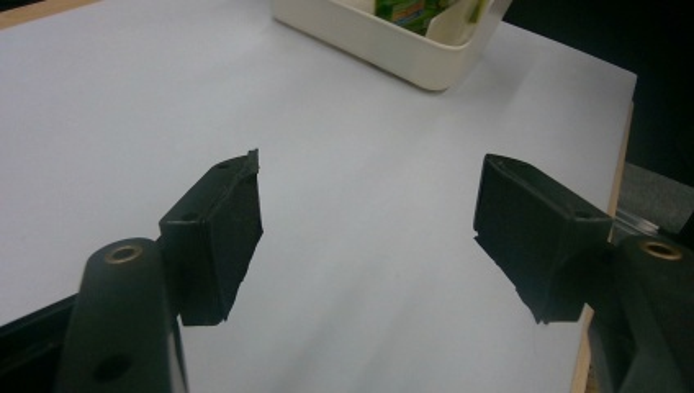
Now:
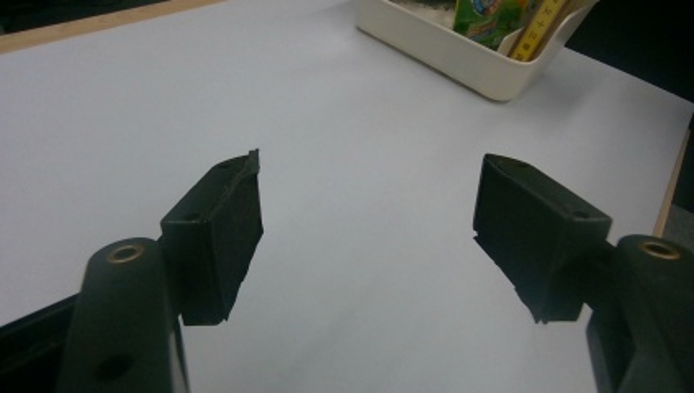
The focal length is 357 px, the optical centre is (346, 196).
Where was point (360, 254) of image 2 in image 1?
[273, 307]
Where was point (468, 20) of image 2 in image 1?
[391, 2]
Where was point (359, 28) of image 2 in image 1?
[276, 19]
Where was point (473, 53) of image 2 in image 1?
[401, 40]
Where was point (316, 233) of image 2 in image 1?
hidden
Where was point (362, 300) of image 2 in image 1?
[275, 370]
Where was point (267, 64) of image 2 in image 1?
[164, 73]
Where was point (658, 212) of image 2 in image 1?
[610, 201]
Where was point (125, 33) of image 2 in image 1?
out of view
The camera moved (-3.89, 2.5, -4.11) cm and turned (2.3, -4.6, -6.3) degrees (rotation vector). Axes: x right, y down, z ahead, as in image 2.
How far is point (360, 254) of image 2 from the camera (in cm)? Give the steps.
Match in image 1: (273, 307)
Lens distortion: small
Without the rotation = (273, 307) rotated by (-2.3, 4.6, 6.3) degrees = (289, 314)
Shift in x = 289 - 360 = -71 px
Pixels from centre = 289 - 346 = -57 px
Depth = (focal length × move right - pixels from centre × move ahead) / shift = (357 × (-3.89) - (-57) × (-4.11)) / (-71) = (-1388.73 - 234.27) / (-71) = -1623 / (-71) = 22.9 cm
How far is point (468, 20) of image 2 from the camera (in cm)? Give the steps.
Match in image 1: (391, 2)
Lens distortion: small
Without the rotation = (391, 2) rotated by (-2.3, 4.6, 6.3) degrees = (439, 25)
Shift in x = 439 - 468 = -29 px
Pixels from centre = 439 - 346 = 93 px
Depth = (focal length × move right - pixels from centre × move ahead) / shift = (357 × (-3.89) - 93 × (-4.11)) / (-29) = (-1388.73 - (-382.23)) / (-29) = -1006.5 / (-29) = 34.7 cm
